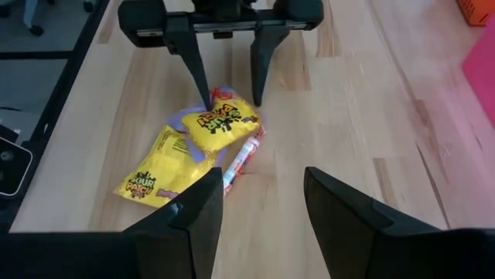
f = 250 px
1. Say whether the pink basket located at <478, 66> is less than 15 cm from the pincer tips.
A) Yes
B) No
B
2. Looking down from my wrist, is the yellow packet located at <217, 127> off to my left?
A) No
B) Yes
B
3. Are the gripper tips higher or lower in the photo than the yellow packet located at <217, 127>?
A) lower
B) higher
A
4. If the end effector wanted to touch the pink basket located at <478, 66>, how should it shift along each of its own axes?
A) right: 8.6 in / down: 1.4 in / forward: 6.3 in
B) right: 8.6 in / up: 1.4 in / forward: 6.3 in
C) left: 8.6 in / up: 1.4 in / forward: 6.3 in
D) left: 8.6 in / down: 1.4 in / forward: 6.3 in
B
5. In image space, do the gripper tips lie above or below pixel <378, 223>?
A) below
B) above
B
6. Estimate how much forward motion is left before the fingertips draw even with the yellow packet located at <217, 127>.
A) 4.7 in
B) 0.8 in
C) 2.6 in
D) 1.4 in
A
